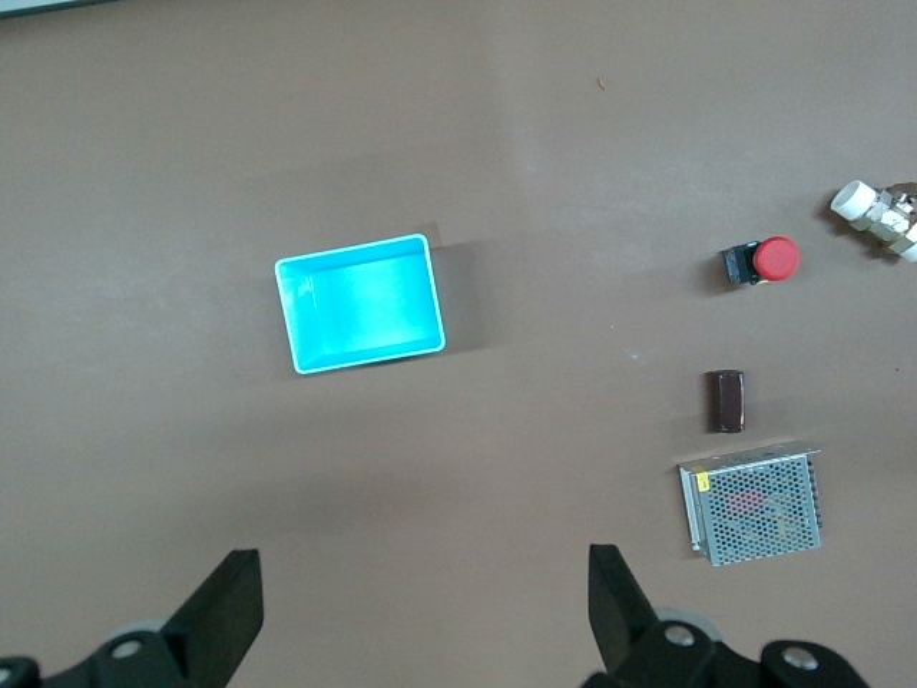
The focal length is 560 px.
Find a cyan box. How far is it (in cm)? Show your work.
Pixel: (358, 304)
Edge pixels: (283, 320), (435, 291)
Apparent size = √((435 − 283)² + (320 − 291)²) = 155 px
Actual size ≈ 15.5 cm
Depth = focal length × actual size / apparent size = 560 × 15.5 / 155 = 56.0 cm
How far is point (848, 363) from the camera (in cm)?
57.0
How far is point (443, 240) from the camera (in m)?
0.575
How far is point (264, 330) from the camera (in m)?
0.590
